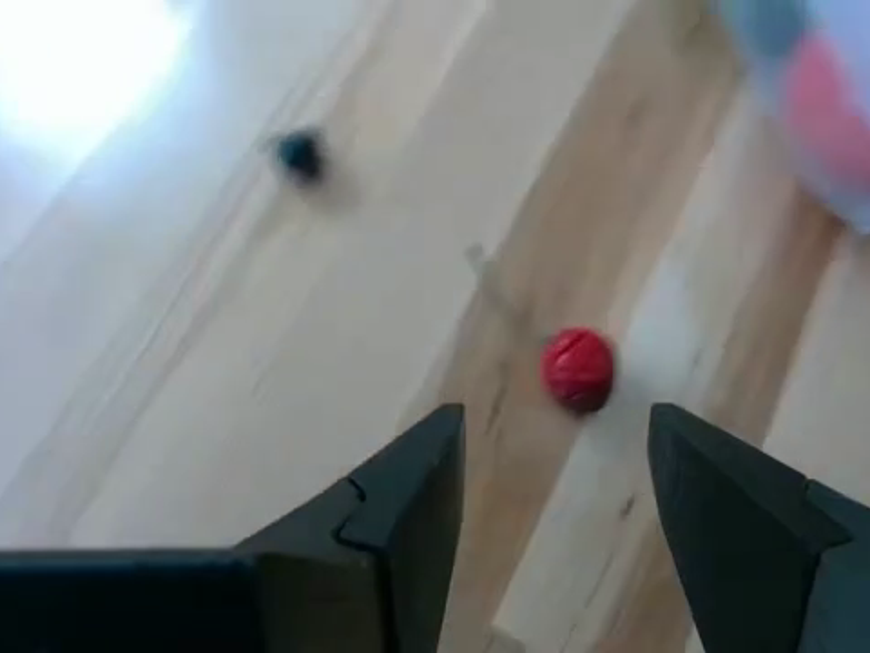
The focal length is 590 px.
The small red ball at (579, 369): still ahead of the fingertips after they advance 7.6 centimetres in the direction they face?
no
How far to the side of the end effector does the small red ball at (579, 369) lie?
0.6 centimetres to the right
